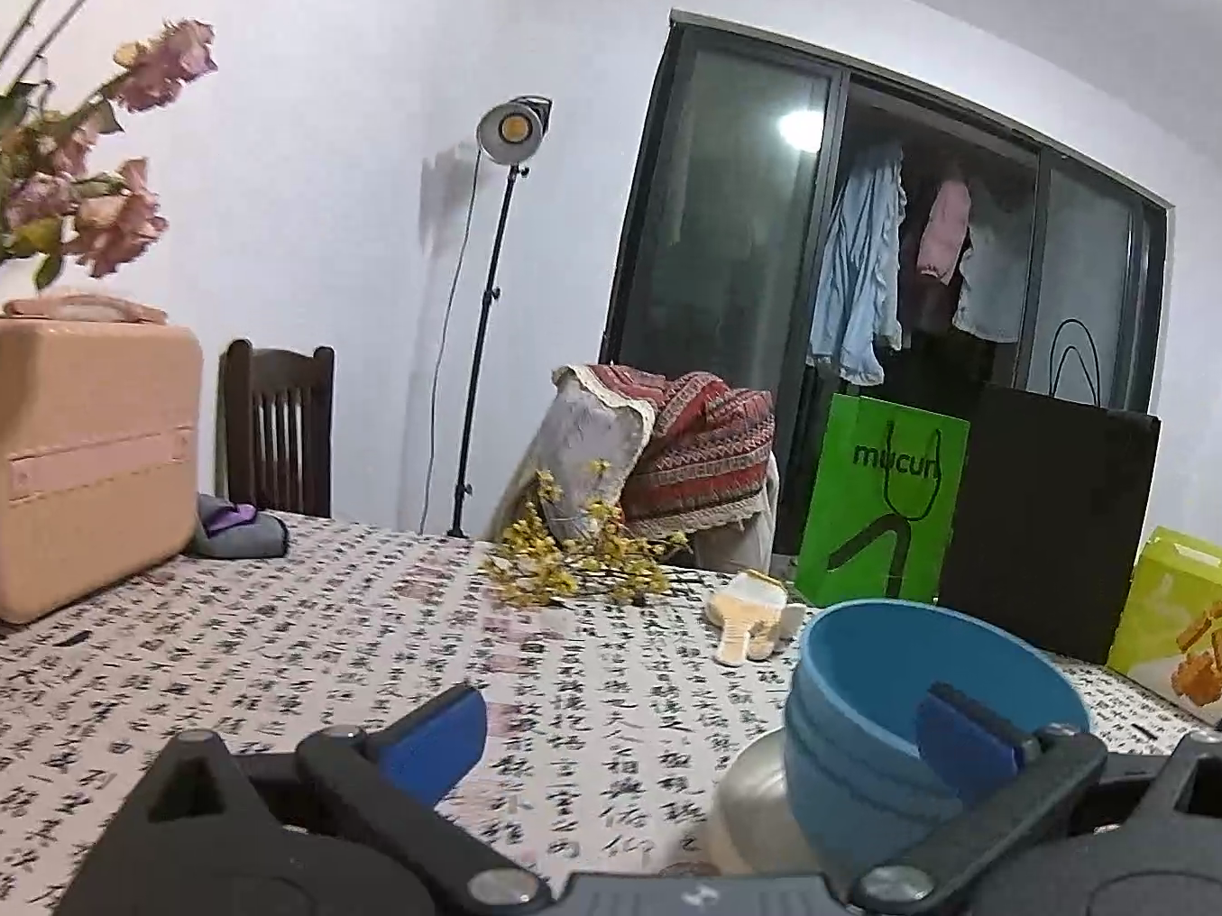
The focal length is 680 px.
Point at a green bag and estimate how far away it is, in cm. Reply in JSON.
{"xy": [879, 511], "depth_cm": 84.2}
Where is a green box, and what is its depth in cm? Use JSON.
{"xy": [1197, 618], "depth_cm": 63.8}
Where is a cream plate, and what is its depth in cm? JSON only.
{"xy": [755, 804], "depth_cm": 34.4}
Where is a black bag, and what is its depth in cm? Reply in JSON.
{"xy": [1052, 518], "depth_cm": 79.8}
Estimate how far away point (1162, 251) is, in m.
2.416
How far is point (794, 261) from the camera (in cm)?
227.3
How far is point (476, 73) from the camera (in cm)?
176.6
